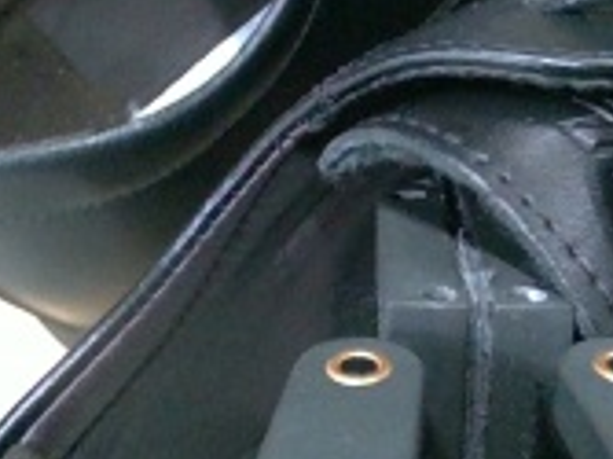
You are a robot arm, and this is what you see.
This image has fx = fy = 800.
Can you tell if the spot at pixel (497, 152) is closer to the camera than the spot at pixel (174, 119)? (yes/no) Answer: yes
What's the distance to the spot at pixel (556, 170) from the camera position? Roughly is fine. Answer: about 3 inches
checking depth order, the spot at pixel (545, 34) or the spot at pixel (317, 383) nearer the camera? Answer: the spot at pixel (317, 383)
